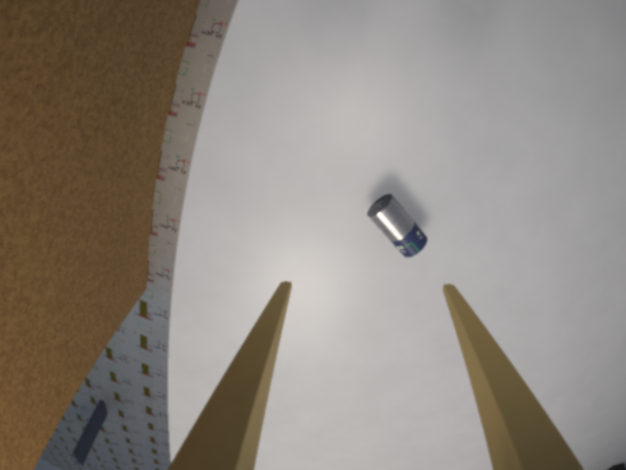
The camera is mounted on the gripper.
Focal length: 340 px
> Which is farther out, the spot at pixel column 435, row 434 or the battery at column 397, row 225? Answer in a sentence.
In this photo, of the spot at pixel column 435, row 434 and the battery at column 397, row 225, the more distant one is the spot at pixel column 435, row 434.
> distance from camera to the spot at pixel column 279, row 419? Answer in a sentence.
By my estimate, the spot at pixel column 279, row 419 is 0.432 metres from the camera.
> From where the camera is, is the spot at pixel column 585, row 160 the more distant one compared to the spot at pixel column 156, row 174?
No
